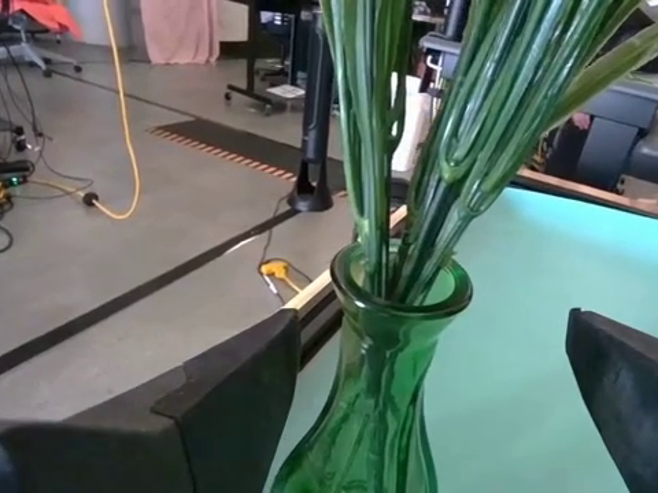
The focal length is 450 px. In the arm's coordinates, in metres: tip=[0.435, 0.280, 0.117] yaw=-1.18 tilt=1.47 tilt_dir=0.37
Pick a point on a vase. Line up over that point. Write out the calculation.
Vase: at (361, 452)
Where the gripper would land: (438, 327)
Offset right in the picture ≈ -0.014 m
Offset up in the picture ≈ 0.000 m
Picture right, in the arm's axes = (cos(yaw), sin(yaw)) = (cos(-1.18), sin(-1.18)) = (0.381, -0.925)
Picture up, in the arm's axes = (-sin(yaw), cos(yaw)) = (0.925, 0.381)
Move = offset right × picture right + offset up × picture up = -0.014 × (0.381, -0.925) + 0.000 × (0.925, 0.381) = (-0.005, 0.013) m
New position = tip + move = (0.435, 0.280) + (-0.005, 0.013) = (0.430, 0.293) m
Distance to move = √((-0.005)² + 0.013²) = 0.014 m
Lined up before moving (within 0.02 m)? 0.014 < 0.02, so yes
